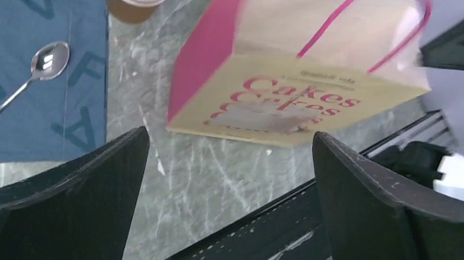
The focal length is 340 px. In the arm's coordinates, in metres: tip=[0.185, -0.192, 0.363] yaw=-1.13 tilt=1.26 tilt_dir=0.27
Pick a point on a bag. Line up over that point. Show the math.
Bag: pixel (314, 34)
Going straight down, the gripper lands at: (110, 186)
Offset right in the picture ~ 0.108 m
Offset up in the picture ~ 0.114 m
Picture right, in the arm's axes = (cos(yaw), sin(yaw)) = (cos(-1.13), sin(-1.13)) = (0.427, -0.904)
Picture up, in the arm's axes = (-sin(yaw), cos(yaw)) = (0.904, 0.427)
Move = offset right * picture right + offset up * picture up = 0.108 * (0.427, -0.904) + 0.114 * (0.904, 0.427) = (0.149, -0.049) m
New position = tip + move = (0.185, -0.192) + (0.149, -0.049) = (0.334, -0.241) m
Length of the move = sqrt(0.149**2 + (-0.049)**2) = 0.157 m
Lined up already (within 0.02 m)? 0.157 >= 0.02, so no
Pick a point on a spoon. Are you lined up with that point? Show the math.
Spoon: pixel (18, 90)
Going straight down, the gripper lands at: (110, 186)
Offset right in the picture ~ -0.125 m
Offset up in the picture ~ 0.108 m
Picture right, in the arm's axes = (cos(yaw), sin(yaw)) = (cos(-1.13), sin(-1.13)) = (0.427, -0.904)
Picture up, in the arm's axes = (-sin(yaw), cos(yaw)) = (0.904, 0.427)
Move = offset right * picture right + offset up * picture up = -0.125 * (0.427, -0.904) + 0.108 * (0.904, 0.427) = (0.044, 0.159) m
New position = tip + move = (0.185, -0.192) + (0.044, 0.159) = (0.229, -0.033) m
Length of the move = sqrt(0.044**2 + 0.159**2) = 0.165 m
Lined up (within 0.02 m)? 0.165 >= 0.02, so no
